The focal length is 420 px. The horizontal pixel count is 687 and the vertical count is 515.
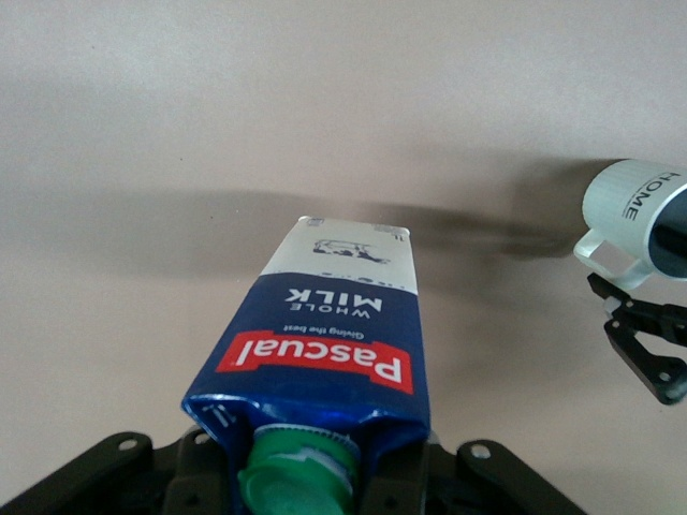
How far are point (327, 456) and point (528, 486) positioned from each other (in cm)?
4.8

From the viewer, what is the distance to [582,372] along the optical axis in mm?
462

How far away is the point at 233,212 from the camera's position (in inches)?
15.52

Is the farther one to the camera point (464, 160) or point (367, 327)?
point (464, 160)

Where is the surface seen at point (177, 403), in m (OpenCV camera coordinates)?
(-0.196, 0.164, 0.478)

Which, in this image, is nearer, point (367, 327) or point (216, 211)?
point (367, 327)

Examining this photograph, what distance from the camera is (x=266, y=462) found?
10.0 cm

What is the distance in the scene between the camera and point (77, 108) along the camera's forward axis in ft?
1.179

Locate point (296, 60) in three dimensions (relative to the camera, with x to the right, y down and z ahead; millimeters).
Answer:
(-42, -168, 346)

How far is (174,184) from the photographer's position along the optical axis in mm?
384

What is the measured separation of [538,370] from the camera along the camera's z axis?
461 millimetres

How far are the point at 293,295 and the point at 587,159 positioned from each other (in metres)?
0.345

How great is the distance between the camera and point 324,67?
347mm

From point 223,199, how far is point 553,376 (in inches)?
15.78

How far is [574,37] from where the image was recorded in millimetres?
339

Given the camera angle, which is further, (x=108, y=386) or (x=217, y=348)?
(x=108, y=386)

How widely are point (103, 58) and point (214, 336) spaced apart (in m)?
0.276
